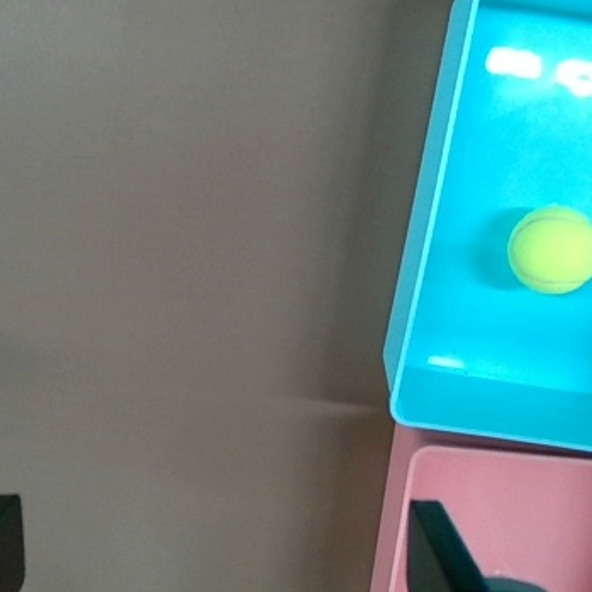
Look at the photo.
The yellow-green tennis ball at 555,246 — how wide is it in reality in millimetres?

65 millimeters.

